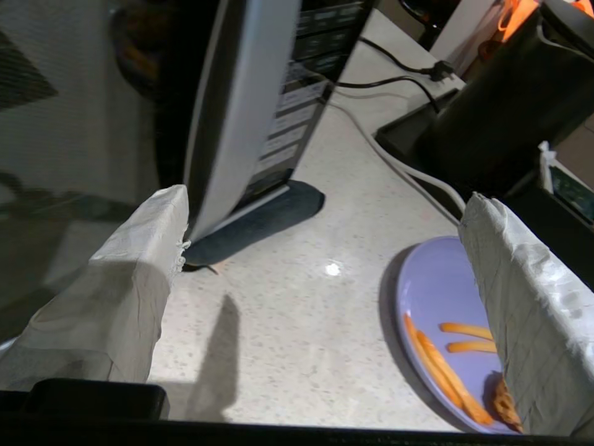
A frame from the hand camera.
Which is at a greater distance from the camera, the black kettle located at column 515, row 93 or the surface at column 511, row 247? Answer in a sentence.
Of the pair the black kettle located at column 515, row 93 and the surface at column 511, row 247, the one farther out is the black kettle located at column 515, row 93.

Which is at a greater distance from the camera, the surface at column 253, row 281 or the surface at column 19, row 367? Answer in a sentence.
Of the pair the surface at column 253, row 281 and the surface at column 19, row 367, the one farther out is the surface at column 253, row 281.

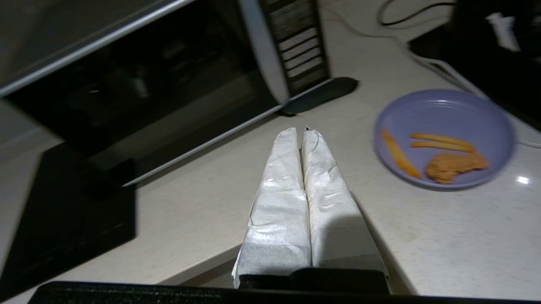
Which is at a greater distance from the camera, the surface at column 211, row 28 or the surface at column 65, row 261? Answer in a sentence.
Of the pair the surface at column 211, row 28 and the surface at column 65, row 261, the one farther out is the surface at column 65, row 261.

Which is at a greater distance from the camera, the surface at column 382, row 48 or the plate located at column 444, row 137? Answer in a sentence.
Of the pair the surface at column 382, row 48 and the plate located at column 444, row 137, the one farther out is the surface at column 382, row 48.

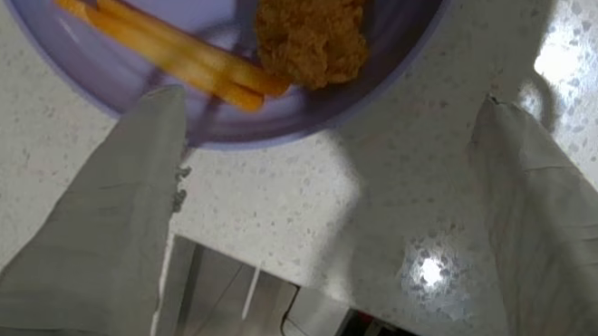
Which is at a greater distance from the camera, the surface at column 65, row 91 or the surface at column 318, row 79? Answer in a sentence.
Of the pair the surface at column 65, row 91 and the surface at column 318, row 79, the one farther out is the surface at column 65, row 91.

